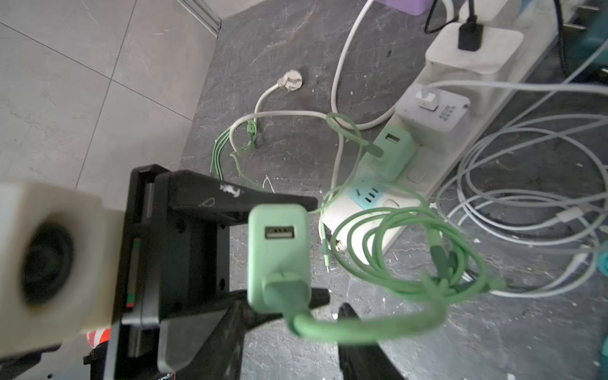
Estimate the black plug's position minus the fingertip point, component-wise along the camera axes x right, y down, z forward, in centimetres.
12.9, -15.4, 5.9
camera frame (x right, y down, z forward): where is the pale blue free socket relative to the fingertip point, in centimetres?
8.9, -4.4, 14.7
Give the coordinates of the white power strip relative to where the fingertips meet when the gripper is closed, in centimetres, camera axes x right, y down, z forward.
13.7, -6.2, 11.7
the fingertips are the origin. camera axes are x right, y down, z forward. where is the green charger, in centimetres?
-0.4, -2.7, -0.8
